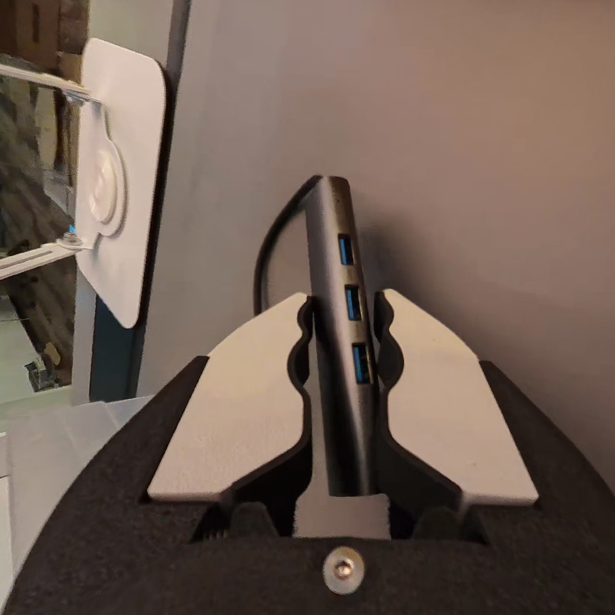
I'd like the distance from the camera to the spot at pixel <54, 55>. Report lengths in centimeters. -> It's 266.3 cm away.
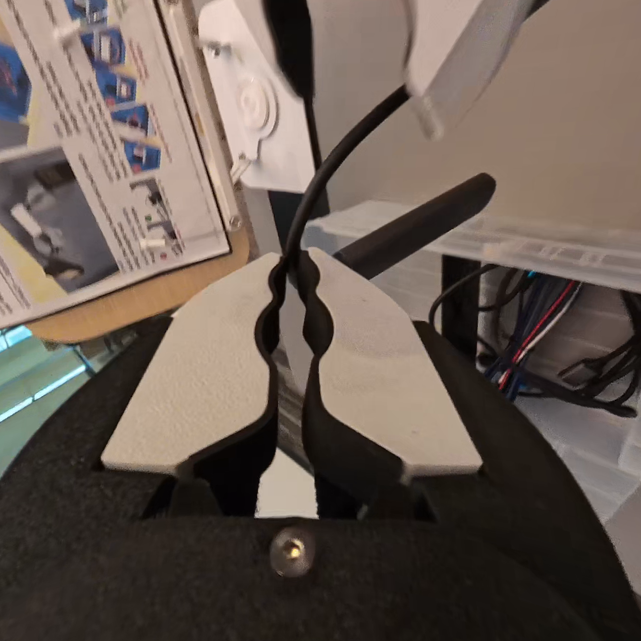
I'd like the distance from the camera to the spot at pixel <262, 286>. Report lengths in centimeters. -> It's 10.6 cm away.
